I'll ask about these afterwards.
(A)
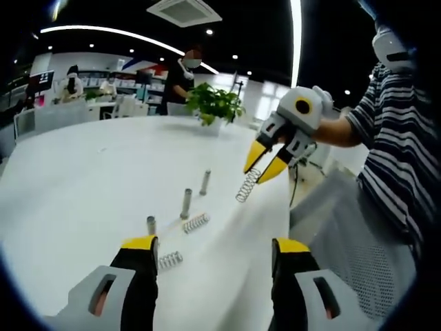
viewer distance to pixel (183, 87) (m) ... 1.326
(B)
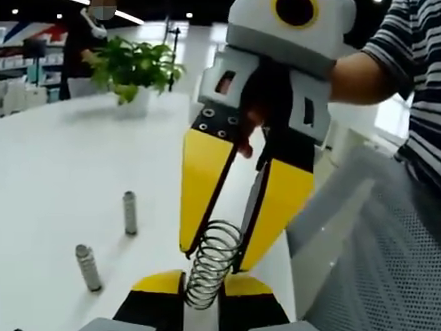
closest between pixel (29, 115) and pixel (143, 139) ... pixel (143, 139)
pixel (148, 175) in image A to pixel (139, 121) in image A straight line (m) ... 0.792
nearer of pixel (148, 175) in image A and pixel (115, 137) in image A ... pixel (148, 175) in image A
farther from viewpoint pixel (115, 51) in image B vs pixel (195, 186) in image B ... pixel (115, 51) in image B
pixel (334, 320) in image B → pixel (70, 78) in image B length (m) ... 1.625
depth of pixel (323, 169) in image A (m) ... 3.953
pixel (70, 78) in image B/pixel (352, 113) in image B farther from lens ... pixel (352, 113) in image B
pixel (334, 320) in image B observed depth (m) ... 0.153
